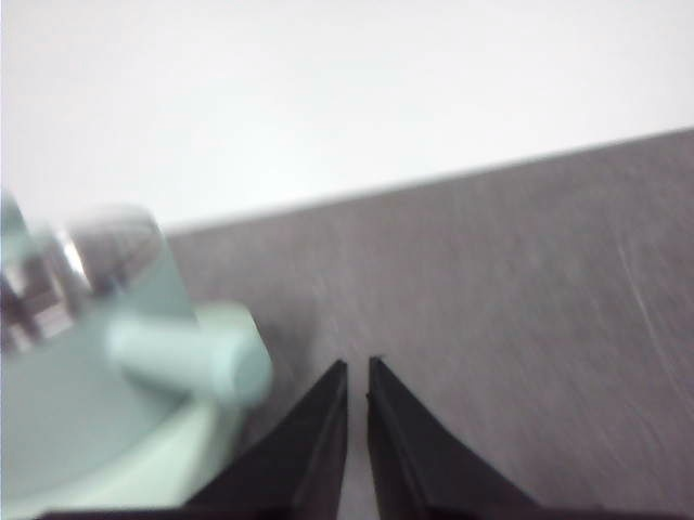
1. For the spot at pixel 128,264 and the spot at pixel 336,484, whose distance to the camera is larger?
the spot at pixel 128,264
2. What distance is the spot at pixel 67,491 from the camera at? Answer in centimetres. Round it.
25 cm
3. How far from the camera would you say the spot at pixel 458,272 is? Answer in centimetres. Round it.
46 cm
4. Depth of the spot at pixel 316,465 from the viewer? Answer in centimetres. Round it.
8 cm
